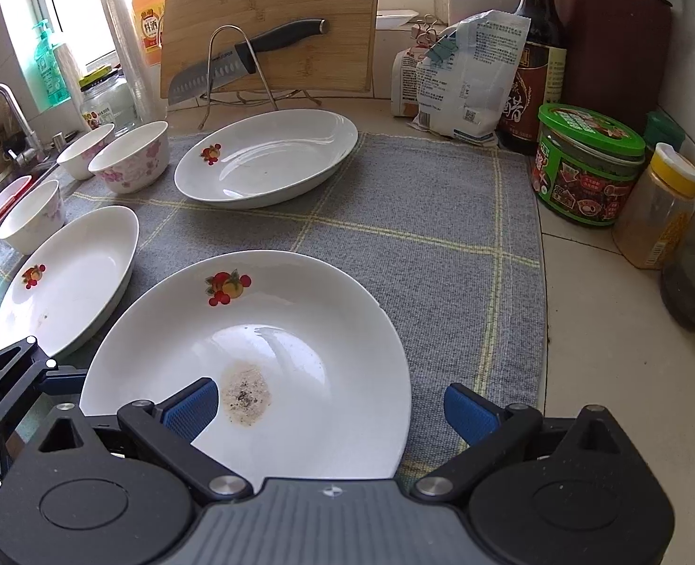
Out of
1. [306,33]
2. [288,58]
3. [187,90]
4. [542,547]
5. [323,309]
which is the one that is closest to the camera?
[542,547]

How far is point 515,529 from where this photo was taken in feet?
0.132

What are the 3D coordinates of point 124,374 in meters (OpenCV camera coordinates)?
(-0.135, 0.054, 0.176)

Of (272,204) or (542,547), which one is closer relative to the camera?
(542,547)

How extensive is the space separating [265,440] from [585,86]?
0.409 meters

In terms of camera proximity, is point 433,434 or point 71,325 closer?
point 433,434

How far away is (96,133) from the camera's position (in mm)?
439

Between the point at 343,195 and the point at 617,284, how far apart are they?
0.238 meters

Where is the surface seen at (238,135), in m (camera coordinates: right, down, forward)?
(-0.123, -0.171, 0.364)

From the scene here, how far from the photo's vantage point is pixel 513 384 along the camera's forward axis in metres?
0.172

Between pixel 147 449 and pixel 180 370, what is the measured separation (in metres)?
0.140

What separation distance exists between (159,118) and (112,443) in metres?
0.618

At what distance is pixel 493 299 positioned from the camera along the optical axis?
0.211 m

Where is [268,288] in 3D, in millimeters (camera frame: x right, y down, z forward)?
(-48, 4, 210)

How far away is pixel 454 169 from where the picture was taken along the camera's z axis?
314mm

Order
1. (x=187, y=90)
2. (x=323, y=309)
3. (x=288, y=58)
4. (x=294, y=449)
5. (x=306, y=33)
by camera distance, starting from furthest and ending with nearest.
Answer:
(x=187, y=90) → (x=288, y=58) → (x=306, y=33) → (x=323, y=309) → (x=294, y=449)

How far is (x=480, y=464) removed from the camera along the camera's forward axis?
0.200 ft

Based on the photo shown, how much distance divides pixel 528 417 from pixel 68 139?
1.029 metres

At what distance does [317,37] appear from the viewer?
0.330m

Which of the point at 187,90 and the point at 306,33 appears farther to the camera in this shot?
the point at 187,90

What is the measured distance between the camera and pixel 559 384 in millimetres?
169

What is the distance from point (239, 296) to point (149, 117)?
0.503m

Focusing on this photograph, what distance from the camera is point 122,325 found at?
7.30 inches
